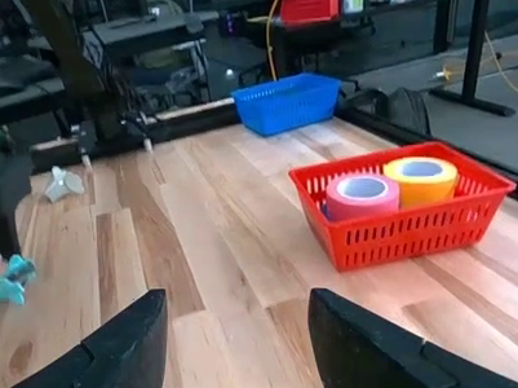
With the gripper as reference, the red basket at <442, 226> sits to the right.
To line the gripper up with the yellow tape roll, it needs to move 18.8cm right.
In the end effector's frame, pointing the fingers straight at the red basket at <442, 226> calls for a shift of 18.4cm right and 5.8cm down.
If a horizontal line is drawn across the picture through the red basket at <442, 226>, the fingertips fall below it.
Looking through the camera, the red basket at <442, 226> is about 33.9cm away.
